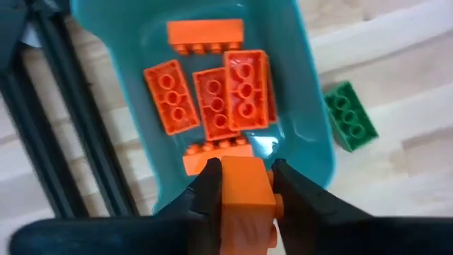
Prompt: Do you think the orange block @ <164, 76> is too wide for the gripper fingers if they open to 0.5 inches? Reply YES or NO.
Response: YES.

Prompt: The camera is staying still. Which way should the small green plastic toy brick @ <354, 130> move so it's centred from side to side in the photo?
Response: Left.

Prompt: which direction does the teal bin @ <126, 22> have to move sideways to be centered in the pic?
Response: Right.

